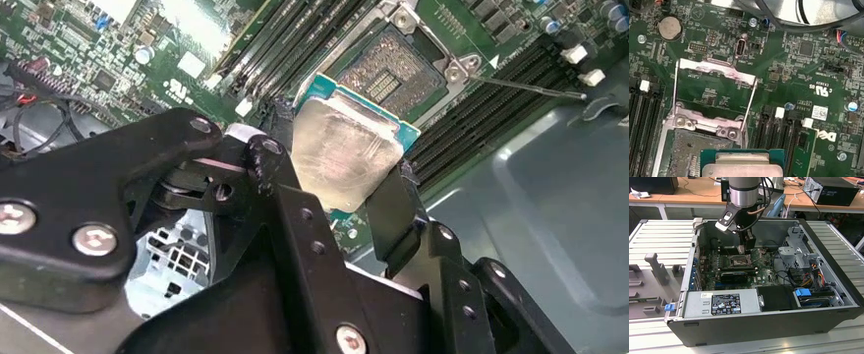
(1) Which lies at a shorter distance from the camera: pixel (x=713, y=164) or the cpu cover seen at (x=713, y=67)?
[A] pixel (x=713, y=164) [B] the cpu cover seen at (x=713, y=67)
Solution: [A] pixel (x=713, y=164)
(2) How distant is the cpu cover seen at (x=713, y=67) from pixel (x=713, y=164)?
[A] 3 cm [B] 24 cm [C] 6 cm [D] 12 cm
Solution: [D] 12 cm
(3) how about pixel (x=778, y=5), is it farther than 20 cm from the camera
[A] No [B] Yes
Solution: [B] Yes
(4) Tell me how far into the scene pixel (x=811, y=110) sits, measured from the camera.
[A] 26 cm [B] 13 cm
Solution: [A] 26 cm
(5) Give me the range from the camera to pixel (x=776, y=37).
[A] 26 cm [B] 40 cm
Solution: [A] 26 cm
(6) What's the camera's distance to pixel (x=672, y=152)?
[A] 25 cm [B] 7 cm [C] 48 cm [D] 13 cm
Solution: [A] 25 cm
